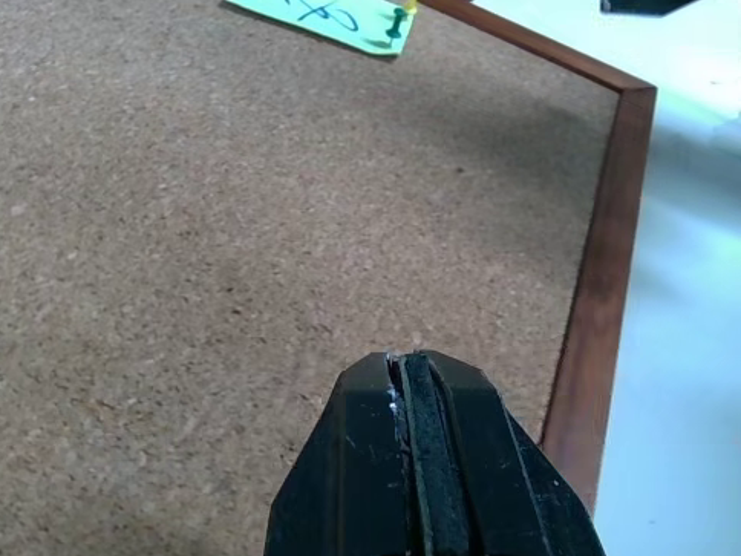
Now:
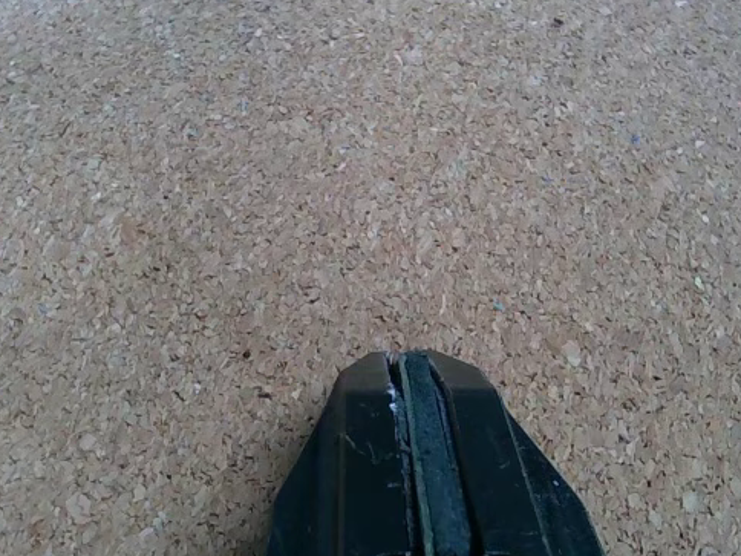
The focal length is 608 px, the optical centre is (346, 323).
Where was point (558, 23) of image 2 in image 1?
[458, 170]
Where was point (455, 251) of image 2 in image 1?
[367, 272]
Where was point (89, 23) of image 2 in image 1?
[179, 94]
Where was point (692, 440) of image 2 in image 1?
hidden
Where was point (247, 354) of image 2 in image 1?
[231, 291]
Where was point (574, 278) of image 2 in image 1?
[432, 303]
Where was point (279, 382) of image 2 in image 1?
[246, 309]
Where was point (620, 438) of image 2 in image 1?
hidden
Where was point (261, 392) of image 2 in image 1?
[234, 312]
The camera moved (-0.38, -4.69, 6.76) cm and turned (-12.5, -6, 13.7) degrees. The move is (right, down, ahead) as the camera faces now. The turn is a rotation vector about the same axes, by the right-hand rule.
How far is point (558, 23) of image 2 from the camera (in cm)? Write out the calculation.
In image 1: (458, 170)
Lens distortion: small
Without the rotation = (458, 170) rotated by (12.5, 6, -13.7) degrees = (477, -20)
Disparity in x = 477 − 558 = -81 px
Pixels from centre = 477 − 346 = 131 px
Depth = (focal length × move right − pixels from centre × move ahead) / disparity = (608 × (-0.38) − 131 × 6.76) / (-81) = (-231.04 − 885.56) / (-81) = -1116.6 / (-81) = 13.8 cm
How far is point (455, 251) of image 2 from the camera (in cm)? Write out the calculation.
In image 1: (367, 272)
Lens distortion: small
Without the rotation = (367, 272) rotated by (12.5, 6, -13.7) degrees = (403, 122)
Disparity in y = 122 − 251 = -129 px
Pixels from centre = 122 − 323 = -201 px
Depth = (focal length × move down − pixels from centre × move ahead) / disparity = (608 × (-4.69) − (-201) × 6.76) / (-129) = (-2851.52 − (-1358.76)) / (-129) = -1492.76 / (-129) = 11.6 cm
